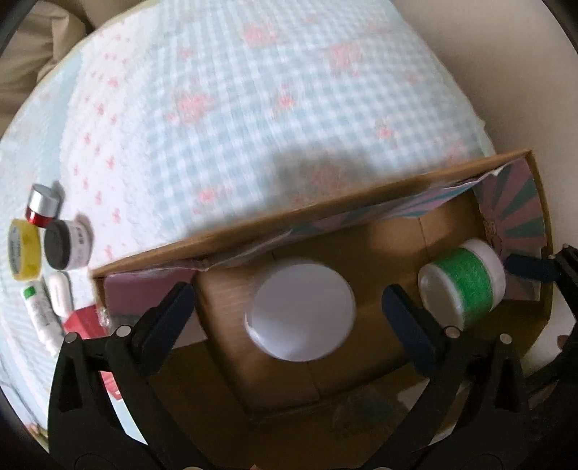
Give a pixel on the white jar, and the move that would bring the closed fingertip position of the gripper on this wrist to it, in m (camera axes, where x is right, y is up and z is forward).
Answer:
(301, 312), offset (0.007, -0.017, -0.009)

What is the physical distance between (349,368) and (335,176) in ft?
0.538

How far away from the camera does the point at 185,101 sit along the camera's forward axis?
0.585 feet

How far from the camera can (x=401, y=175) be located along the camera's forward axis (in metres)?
0.179

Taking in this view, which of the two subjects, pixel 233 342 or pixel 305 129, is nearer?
pixel 233 342

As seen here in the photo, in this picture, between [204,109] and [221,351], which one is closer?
[221,351]

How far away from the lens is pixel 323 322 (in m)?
0.122

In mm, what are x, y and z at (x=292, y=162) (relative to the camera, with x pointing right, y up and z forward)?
(2, 49, 176)

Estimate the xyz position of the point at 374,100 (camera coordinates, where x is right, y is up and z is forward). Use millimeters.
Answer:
(82, 119, 184)

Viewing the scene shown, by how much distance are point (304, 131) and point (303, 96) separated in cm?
3.8

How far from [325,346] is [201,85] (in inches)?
9.74

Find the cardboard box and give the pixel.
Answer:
(324, 213)

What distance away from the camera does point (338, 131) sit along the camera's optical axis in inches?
7.07

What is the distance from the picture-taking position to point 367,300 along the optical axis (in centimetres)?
16.4

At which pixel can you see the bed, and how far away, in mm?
(235,108), 178 mm

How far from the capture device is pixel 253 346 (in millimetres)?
156

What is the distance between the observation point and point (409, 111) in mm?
185

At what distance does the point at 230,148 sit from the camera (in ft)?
0.575

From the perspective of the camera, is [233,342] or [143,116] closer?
[233,342]

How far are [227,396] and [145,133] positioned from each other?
10.25 inches
